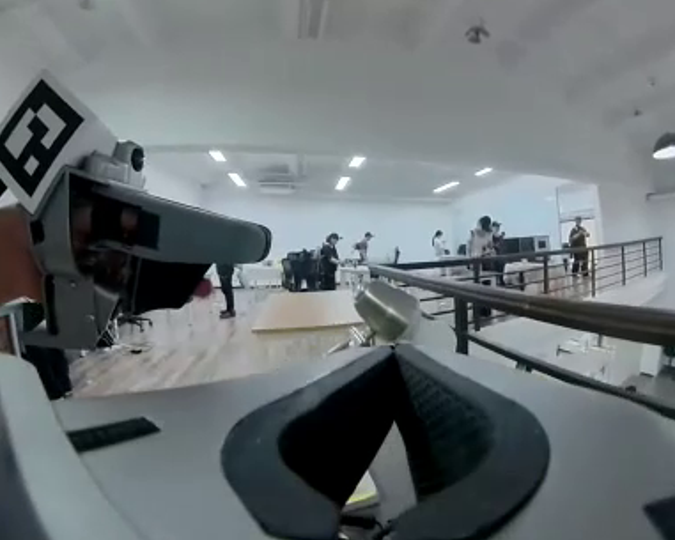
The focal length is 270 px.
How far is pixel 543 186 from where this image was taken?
4.174 meters

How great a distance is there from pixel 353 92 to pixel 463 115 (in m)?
1.350

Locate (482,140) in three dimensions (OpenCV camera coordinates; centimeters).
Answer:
(173.1, -153.6, 264.0)

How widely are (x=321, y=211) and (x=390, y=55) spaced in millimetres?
3407

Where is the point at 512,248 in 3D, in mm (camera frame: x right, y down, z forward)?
(3061, -276, 4057)

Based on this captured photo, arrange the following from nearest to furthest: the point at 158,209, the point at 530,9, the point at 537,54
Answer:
the point at 158,209
the point at 530,9
the point at 537,54

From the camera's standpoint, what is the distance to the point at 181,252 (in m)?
0.163

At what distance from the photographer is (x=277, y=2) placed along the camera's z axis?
1774mm

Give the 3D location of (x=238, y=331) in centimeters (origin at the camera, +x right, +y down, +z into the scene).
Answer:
(-148.5, 94.3, 407.1)

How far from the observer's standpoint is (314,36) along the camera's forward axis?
2206 millimetres

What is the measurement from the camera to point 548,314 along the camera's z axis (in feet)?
2.155

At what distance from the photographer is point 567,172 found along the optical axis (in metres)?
2.859

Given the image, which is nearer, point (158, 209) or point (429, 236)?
point (158, 209)

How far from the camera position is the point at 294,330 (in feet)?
5.263

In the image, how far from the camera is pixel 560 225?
12.884ft

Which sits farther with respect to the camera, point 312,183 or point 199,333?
point 312,183

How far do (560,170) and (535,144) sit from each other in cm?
65.0

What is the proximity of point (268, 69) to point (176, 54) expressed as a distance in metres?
1.066

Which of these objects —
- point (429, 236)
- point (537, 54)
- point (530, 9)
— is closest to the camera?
point (530, 9)

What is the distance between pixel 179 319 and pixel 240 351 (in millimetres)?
1946

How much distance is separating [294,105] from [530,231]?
472.3 centimetres

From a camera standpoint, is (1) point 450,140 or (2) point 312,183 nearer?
(1) point 450,140

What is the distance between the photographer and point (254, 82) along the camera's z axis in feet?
7.517
